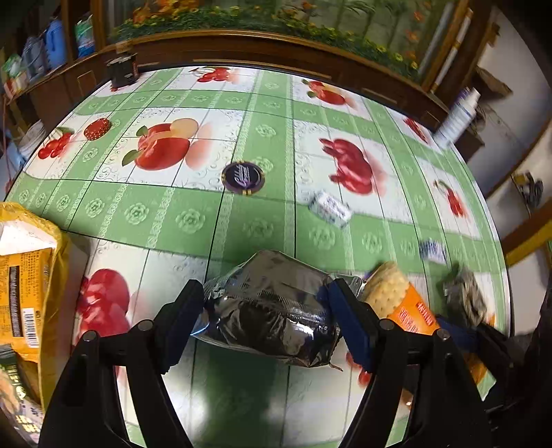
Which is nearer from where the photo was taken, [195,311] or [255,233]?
[195,311]

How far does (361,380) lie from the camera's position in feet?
0.36

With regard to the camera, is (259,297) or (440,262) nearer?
(259,297)

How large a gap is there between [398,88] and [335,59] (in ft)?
1.26

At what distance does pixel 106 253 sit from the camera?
0.423 feet

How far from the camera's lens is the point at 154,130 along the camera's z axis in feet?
0.66

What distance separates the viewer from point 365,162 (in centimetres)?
22.4

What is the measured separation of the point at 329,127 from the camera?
9.78 inches

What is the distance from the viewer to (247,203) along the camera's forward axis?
170 millimetres

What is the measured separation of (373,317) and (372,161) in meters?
0.21

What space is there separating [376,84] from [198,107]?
41.14 inches

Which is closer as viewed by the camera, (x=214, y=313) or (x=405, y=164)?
(x=214, y=313)

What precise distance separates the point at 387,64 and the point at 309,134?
3.412 ft

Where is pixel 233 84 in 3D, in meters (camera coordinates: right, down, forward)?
(-0.051, -0.222, 0.277)

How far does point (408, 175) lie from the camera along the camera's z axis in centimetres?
23.4

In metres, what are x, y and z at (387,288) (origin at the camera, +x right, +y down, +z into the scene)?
(0.085, 0.044, 0.125)

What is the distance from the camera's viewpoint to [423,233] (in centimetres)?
18.8

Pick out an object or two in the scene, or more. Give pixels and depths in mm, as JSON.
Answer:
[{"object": "tablecloth", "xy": [255, 221], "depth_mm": 163}]
